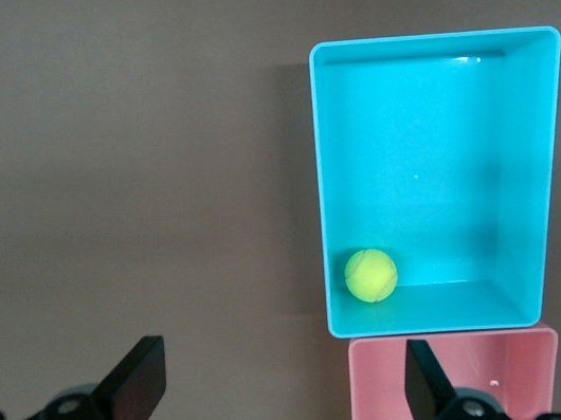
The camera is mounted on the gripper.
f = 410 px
A grasp on the tennis ball requires a jaw opening of about 6.4 cm.
Measured in 3D, the distance from the tennis ball at (371,272) to the blue bin at (434,124) is 19.7 cm.
Along the camera's viewing axis, the pink bin at (509,364) is 57.0 cm out.
Seen from the camera, the blue bin at (434,124) lies at a depth of 50.3 cm.
